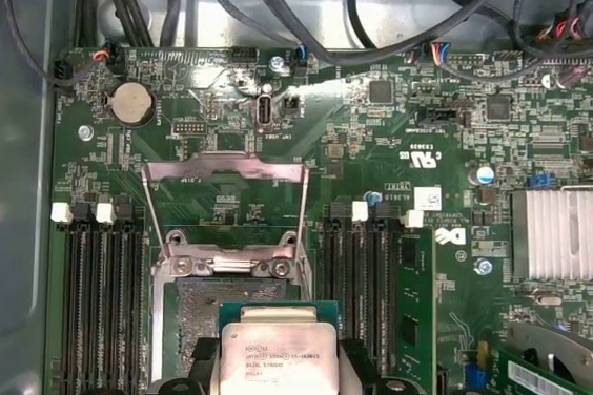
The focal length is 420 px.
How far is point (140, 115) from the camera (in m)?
0.201
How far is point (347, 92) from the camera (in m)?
0.206
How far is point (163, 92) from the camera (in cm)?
20.7
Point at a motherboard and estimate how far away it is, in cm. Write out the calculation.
Pixel: (231, 174)
Edge pixels: (52, 230), (566, 230)
Apparent span = 566 - 52 = 514 px
Physical span ~ 24.0 cm
Depth = focal length * physical span / apparent span = 420 * 24.0 / 514 = 19.6 cm
